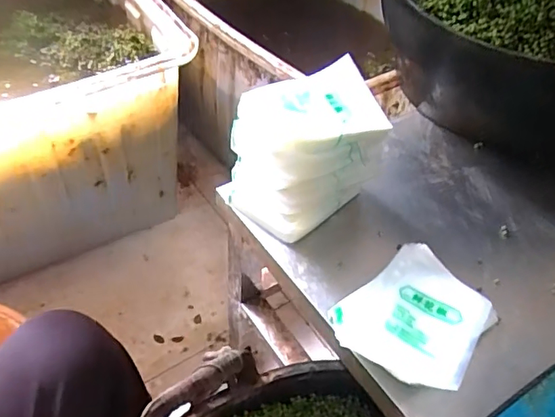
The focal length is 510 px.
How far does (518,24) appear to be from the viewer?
601 millimetres

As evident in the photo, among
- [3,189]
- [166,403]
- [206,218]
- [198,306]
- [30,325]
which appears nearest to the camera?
[166,403]

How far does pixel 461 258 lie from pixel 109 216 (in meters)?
0.72

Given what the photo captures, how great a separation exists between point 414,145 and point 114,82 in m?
0.48

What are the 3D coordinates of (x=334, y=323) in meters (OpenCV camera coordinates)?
(0.056, 0.114, 0.502)

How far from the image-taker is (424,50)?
734 mm

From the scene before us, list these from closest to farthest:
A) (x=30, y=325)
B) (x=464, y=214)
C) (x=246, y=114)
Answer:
(x=30, y=325) → (x=246, y=114) → (x=464, y=214)

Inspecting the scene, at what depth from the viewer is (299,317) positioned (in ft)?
3.58

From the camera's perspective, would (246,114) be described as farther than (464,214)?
No

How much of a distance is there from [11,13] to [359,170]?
2.770 ft

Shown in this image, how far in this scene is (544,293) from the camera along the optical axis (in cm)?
57.8

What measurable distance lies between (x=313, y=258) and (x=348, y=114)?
16.9 centimetres

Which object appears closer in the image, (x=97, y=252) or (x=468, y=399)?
(x=468, y=399)

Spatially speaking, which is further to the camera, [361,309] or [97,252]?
[97,252]

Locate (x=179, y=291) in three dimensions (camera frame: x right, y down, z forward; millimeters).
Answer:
(-214, 180, 1103)

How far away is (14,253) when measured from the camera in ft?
3.30

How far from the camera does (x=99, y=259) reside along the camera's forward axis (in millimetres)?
1135

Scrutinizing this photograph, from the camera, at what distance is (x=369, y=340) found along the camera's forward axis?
482mm

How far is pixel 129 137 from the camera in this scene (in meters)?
0.97

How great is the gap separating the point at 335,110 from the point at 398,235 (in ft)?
0.59

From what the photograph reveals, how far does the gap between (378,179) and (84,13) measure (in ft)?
3.45

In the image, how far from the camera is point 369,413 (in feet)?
1.82

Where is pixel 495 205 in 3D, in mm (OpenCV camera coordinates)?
(294, -4, 685)
